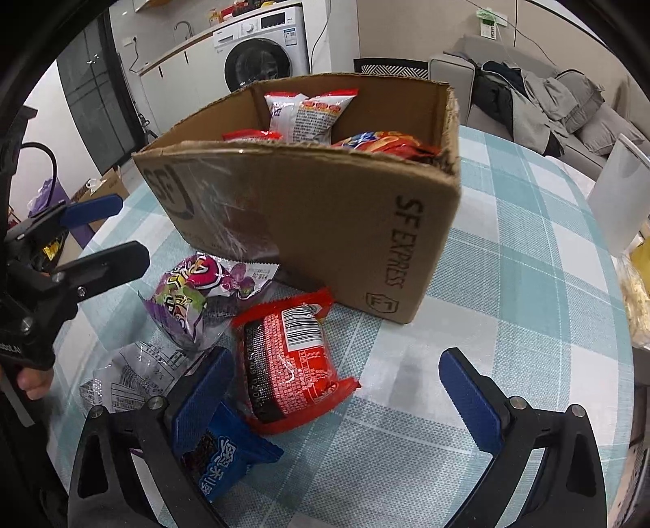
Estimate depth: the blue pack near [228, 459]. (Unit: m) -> Roughly 0.10 meters.
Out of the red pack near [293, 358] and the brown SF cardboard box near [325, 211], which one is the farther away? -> The red pack is farther.
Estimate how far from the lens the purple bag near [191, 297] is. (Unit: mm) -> It's roughly 113 millimeters from the lens.
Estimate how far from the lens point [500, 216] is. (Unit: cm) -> Looks like 22 centimeters.
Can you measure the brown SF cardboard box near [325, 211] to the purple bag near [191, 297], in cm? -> The distance is about 8 centimeters.
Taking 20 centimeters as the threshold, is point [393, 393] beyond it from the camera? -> No.
